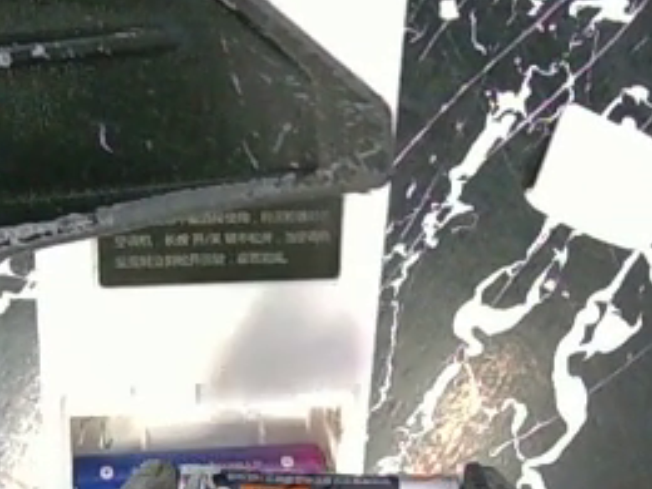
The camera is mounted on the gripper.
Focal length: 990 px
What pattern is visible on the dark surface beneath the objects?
White marble-like veining
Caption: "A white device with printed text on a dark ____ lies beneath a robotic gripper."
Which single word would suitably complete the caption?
label
What's the as-the-crow-flies distance from the white cover at (x=608, y=174) to the surface at (x=402, y=324)? [millimeters]
86 mm
Distance of the surface at (x=241, y=186) from camera < 200 mm?
yes
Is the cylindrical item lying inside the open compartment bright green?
No, it is blue and purple.
